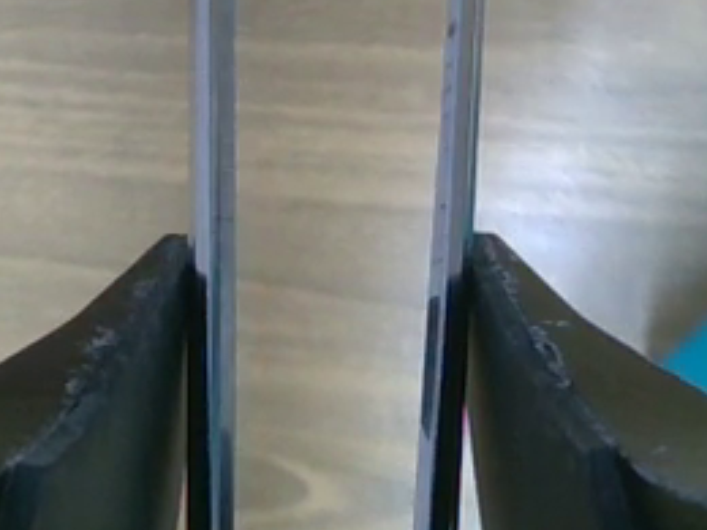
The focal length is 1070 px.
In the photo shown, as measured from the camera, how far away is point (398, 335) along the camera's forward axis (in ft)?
0.954

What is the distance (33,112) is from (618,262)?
0.157 meters

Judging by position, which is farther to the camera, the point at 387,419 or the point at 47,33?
the point at 387,419

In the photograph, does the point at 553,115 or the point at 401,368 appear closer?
the point at 553,115

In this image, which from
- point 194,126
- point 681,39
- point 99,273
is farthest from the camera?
point 99,273

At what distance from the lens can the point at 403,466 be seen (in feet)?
1.011

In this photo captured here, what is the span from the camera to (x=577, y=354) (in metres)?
0.103

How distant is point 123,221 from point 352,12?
0.280 ft

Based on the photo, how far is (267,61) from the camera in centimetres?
26.3

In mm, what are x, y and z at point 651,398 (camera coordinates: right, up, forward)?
(25, -11, 92)

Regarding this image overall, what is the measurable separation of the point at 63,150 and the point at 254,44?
61mm

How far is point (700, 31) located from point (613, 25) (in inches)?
0.80

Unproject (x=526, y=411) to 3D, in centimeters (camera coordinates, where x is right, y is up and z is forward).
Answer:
(1.6, -1.4, 10.4)

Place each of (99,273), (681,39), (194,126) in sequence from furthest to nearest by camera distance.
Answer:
(99,273) > (194,126) > (681,39)

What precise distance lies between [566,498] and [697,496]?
0.025 m

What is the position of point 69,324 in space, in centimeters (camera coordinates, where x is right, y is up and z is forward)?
(-3.0, -0.6, 11.2)

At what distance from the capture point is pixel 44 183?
0.285m

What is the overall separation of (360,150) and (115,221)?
0.230 feet

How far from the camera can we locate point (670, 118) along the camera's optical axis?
0.844 feet

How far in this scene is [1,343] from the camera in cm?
30.8

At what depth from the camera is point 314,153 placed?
0.893 feet

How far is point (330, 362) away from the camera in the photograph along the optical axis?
29.7 cm

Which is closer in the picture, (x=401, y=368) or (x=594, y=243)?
(x=594, y=243)
